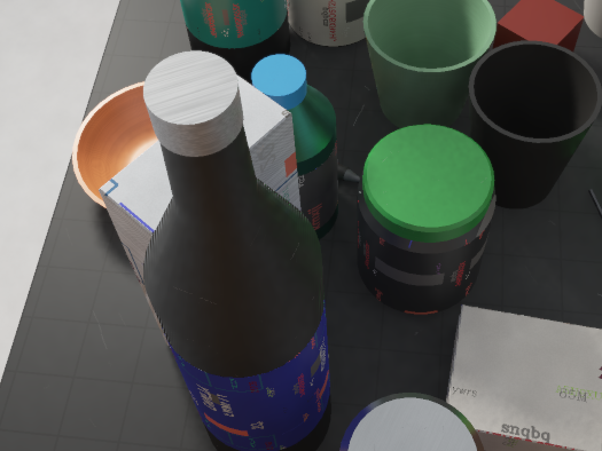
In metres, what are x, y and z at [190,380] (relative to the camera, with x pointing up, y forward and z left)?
(-0.073, 0.424, 0.052)

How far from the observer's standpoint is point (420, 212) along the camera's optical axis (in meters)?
0.487

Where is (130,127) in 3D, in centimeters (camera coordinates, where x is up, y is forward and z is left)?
(7.0, 64.5, 12.2)

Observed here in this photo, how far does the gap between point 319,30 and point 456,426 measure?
14.12 inches

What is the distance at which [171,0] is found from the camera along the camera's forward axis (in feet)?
2.369

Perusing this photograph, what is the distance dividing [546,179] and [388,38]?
0.154 metres

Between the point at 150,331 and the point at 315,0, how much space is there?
262 millimetres

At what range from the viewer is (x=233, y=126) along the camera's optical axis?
28.8cm

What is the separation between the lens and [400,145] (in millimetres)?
510

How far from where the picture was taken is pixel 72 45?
1.784 metres

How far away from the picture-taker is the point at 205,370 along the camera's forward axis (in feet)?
1.291

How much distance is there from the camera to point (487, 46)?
57.4 centimetres

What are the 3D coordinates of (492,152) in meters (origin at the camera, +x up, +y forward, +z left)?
(0.045, 0.552, -0.118)

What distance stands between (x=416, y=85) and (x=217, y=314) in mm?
282

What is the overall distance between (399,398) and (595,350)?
0.161 meters

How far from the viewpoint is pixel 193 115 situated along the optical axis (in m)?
0.278

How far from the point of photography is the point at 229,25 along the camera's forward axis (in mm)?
619
